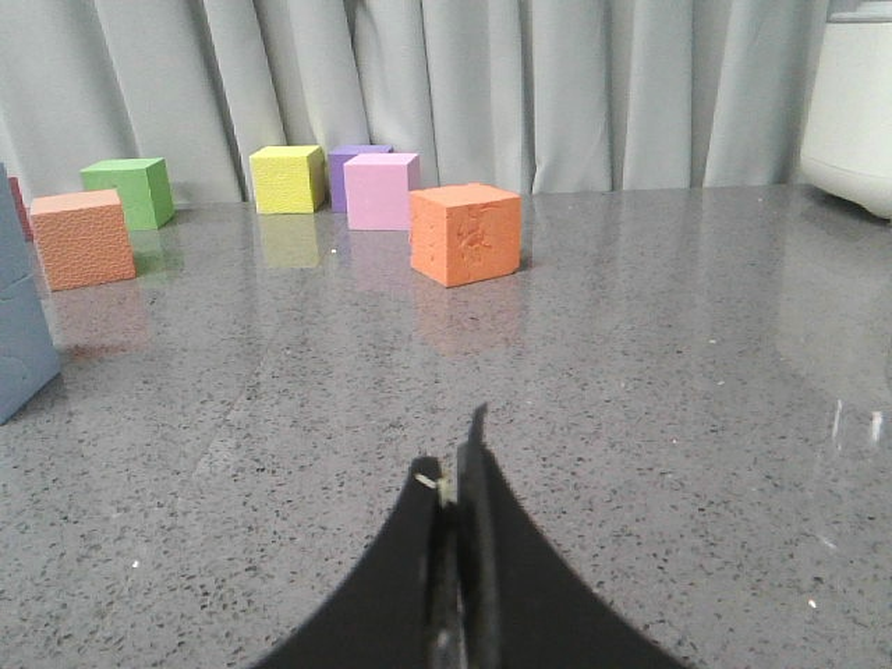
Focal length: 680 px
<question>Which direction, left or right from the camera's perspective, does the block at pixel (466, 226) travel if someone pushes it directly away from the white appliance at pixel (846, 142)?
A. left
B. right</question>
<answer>A</answer>
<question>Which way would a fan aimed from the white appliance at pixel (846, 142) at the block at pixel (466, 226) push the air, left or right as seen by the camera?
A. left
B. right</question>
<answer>A</answer>
